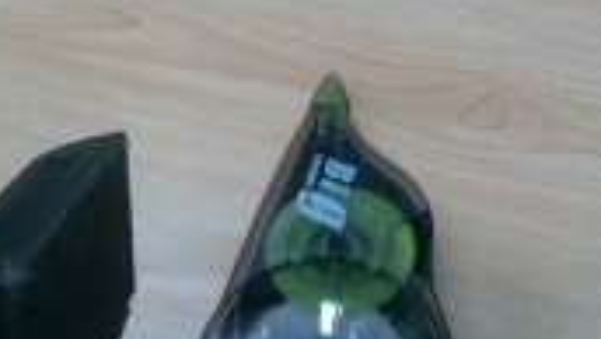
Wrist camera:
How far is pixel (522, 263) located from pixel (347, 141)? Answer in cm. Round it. 5
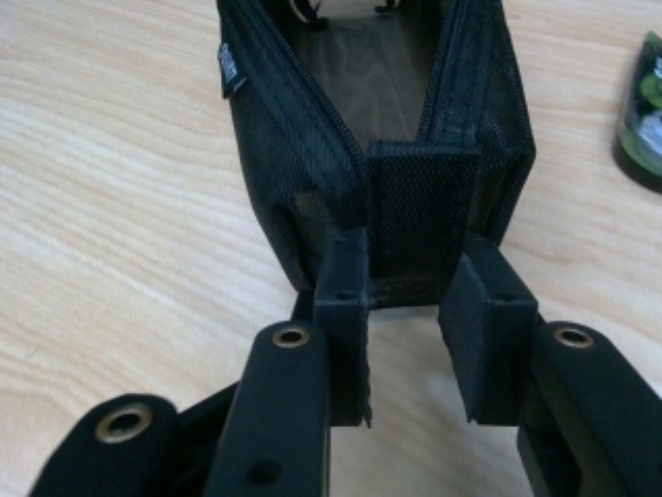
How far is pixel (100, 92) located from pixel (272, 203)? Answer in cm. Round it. 19
